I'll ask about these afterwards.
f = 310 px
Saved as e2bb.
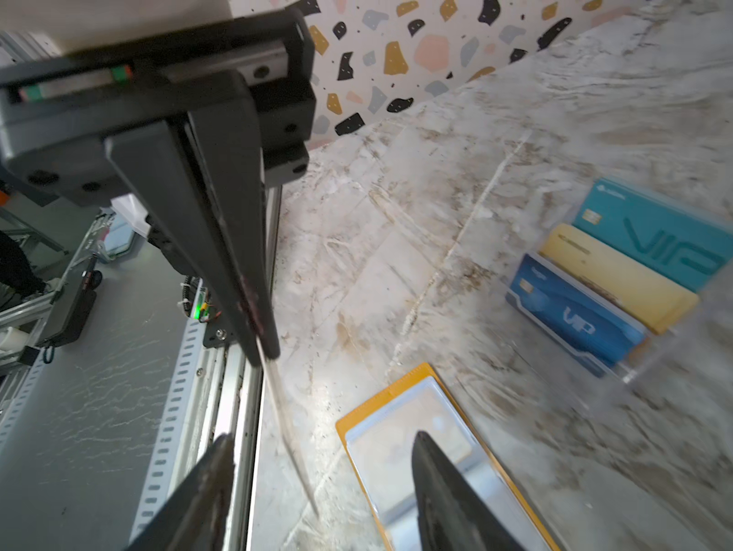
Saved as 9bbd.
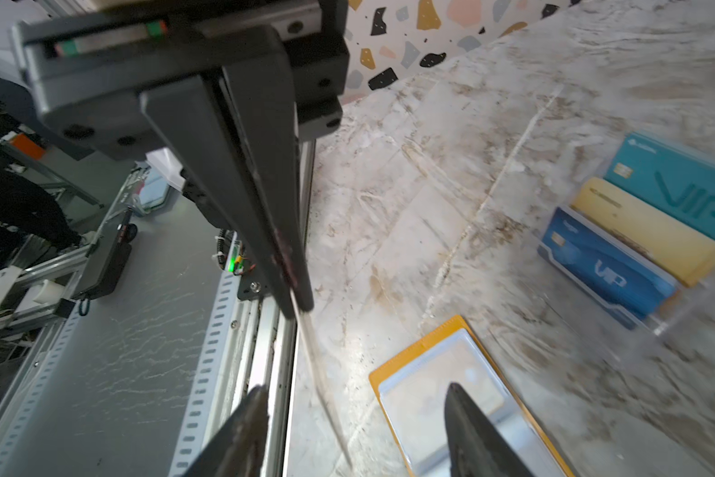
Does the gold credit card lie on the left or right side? Right
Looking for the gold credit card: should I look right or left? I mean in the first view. Right
